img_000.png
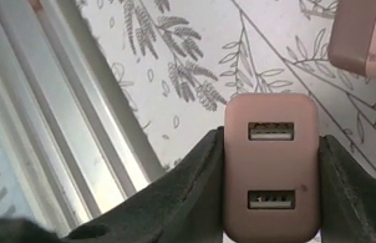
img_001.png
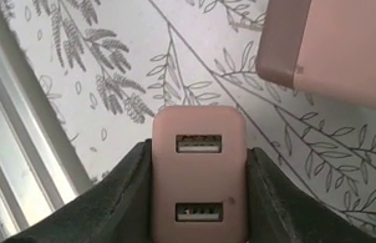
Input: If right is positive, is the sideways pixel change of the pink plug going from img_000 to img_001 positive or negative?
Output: negative
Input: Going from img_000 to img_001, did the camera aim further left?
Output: no
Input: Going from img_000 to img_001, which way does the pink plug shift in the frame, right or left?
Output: left
